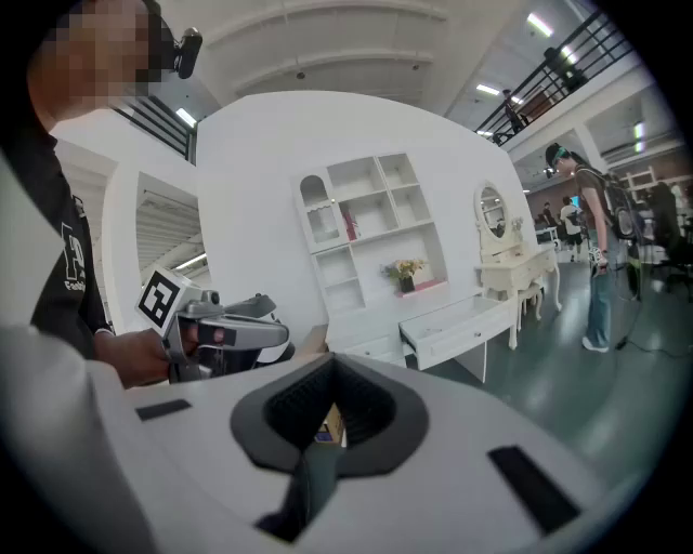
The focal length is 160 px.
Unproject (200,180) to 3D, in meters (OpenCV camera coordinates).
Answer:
(-1.617, -1.112, 1.379)

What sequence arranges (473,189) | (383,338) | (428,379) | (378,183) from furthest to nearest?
(473,189) → (378,183) → (383,338) → (428,379)

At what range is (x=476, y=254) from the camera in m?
1.415

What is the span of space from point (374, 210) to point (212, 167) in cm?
186.7

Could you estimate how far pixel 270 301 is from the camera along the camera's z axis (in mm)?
1136

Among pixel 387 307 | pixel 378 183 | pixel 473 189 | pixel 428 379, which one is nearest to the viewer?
pixel 428 379

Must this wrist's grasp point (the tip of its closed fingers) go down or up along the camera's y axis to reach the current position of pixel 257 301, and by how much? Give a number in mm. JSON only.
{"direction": "down", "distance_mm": 110}

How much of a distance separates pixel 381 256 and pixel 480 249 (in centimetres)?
110.7

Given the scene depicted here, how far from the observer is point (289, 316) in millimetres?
1436

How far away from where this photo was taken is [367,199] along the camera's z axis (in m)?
1.235

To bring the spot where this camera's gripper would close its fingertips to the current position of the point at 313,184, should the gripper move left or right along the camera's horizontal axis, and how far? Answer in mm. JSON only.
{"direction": "left", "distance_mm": 206}

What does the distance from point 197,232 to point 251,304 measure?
270.4cm

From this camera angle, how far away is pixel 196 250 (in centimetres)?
256.9

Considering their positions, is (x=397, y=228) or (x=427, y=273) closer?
(x=397, y=228)

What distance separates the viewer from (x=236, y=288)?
1.433 metres

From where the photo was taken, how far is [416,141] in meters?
1.349

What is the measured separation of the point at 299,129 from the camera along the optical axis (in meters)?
1.341

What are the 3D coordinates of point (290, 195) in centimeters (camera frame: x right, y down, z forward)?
(-46.4, -74.5, 138.2)

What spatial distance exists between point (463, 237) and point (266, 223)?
1.919 metres

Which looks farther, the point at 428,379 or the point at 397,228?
the point at 397,228

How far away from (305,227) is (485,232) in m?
1.785

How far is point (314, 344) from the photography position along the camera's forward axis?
40.50 inches

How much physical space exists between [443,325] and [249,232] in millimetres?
1706

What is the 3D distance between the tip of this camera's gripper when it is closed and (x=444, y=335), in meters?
0.691

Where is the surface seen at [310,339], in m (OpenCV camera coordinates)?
(-0.225, 0.453, 1.131)

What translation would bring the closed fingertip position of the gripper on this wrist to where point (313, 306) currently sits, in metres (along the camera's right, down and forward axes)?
(-0.241, 0.216, 1.323)
